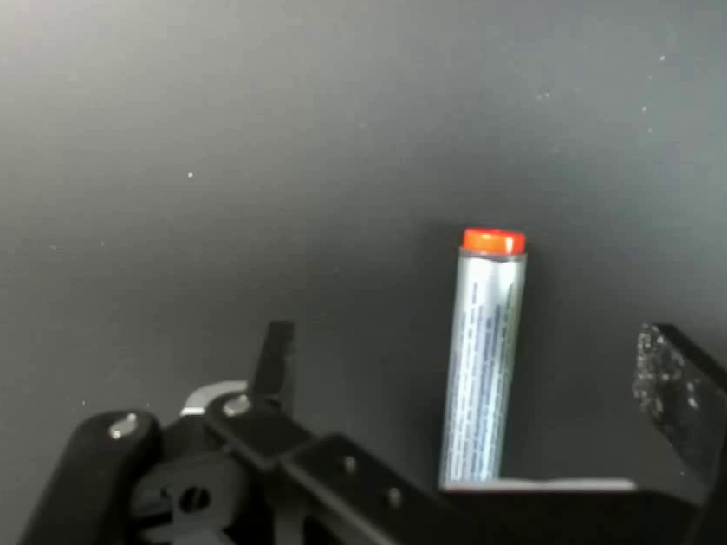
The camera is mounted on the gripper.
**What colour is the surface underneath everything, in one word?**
Black

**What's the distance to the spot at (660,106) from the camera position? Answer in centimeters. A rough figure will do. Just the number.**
19

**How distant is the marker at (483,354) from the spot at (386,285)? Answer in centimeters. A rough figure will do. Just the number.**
4

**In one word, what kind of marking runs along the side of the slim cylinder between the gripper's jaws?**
Text

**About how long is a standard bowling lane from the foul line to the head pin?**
It is about 60 feet, or roughly 18 metres, long.

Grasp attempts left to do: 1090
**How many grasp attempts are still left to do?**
1090 grasp attempts

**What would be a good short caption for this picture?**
Gripper reaching over a dark table

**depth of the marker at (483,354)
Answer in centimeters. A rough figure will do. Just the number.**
18

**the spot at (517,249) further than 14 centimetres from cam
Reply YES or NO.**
YES

